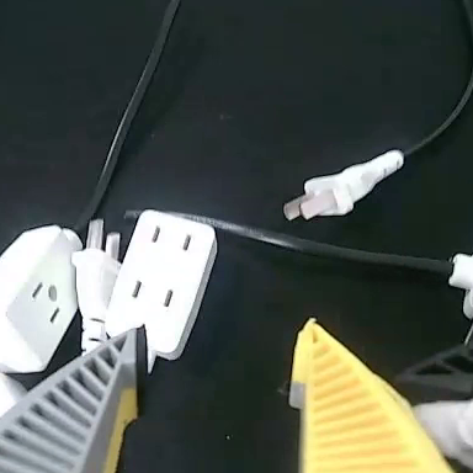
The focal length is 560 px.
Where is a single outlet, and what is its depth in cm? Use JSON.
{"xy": [19, 311], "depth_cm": 18.3}
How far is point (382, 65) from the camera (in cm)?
26.1
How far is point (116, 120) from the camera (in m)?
0.257
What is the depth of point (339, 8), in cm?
28.0
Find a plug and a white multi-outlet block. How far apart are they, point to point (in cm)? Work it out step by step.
Plug: pixel (91, 275), depth ≈ 20.4 cm
White multi-outlet block: pixel (161, 275), depth ≈ 20.0 cm
Difference across the image ≈ 2.6 cm
Depth difference = 20.4 - 20.0 = 0.4 cm
Distance = sqrt(difference across the image^2 + depth difference^2) = sqrt(2.6^2 + 0.4^2) = 2.6 cm
